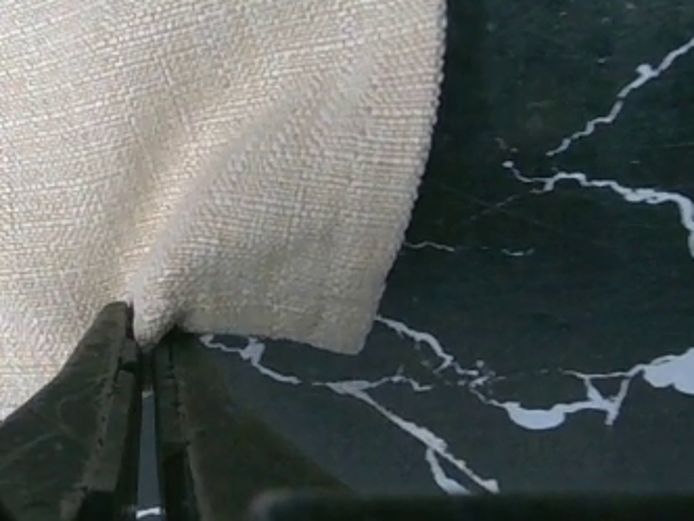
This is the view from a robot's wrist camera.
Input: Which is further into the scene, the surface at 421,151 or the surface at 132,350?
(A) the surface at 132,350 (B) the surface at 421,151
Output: (B)
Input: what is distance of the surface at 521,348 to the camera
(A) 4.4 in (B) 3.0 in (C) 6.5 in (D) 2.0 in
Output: (C)
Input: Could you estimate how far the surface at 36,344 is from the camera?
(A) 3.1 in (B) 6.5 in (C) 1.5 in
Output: (B)
